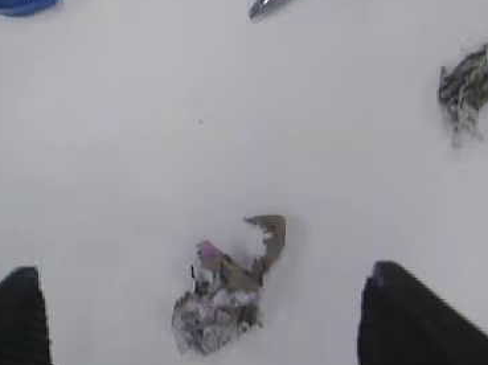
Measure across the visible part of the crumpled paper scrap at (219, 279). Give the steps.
True span ≈ 3.4 cm
Opposite edges: (190, 271), (260, 292)
Span in the image = √((260 − 190)² + (292 − 271)²) = 73 px
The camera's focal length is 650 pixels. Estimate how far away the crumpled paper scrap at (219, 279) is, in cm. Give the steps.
Distance from the camera = focal length × true span / span in the image = 650 × 3.4 / 73 = 30.3 cm
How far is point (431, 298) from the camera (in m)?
0.102
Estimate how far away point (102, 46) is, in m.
0.333
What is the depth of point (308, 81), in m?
0.320
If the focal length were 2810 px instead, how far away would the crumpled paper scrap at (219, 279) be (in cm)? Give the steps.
Distance from the camera = focal length × true span / span in the image = 2810 × 3.4 / 73 = 130.9 cm
